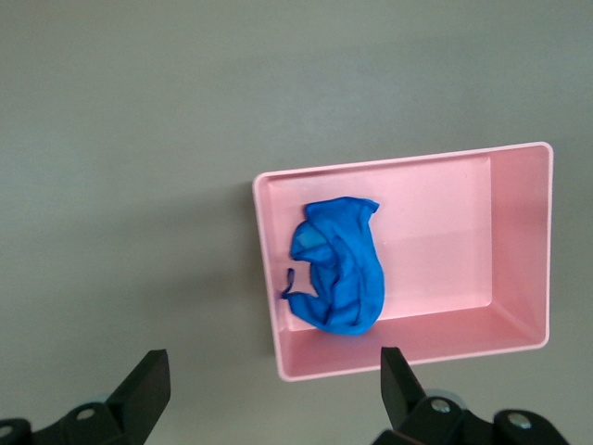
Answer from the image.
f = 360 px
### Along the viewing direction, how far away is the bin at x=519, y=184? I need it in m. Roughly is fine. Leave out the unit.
0.43

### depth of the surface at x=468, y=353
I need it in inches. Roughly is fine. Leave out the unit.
17

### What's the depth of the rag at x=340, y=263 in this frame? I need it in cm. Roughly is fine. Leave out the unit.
46

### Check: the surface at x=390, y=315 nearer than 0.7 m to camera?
Yep

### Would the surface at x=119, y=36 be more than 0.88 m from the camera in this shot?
Nope

